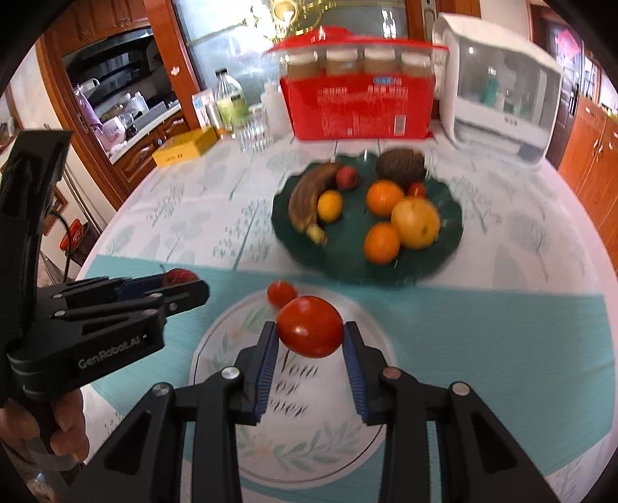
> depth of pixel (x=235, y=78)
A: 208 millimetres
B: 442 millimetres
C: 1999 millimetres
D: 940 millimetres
B
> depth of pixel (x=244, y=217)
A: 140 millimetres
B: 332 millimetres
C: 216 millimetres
B
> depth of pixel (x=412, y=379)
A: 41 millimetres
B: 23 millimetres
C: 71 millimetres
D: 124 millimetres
C
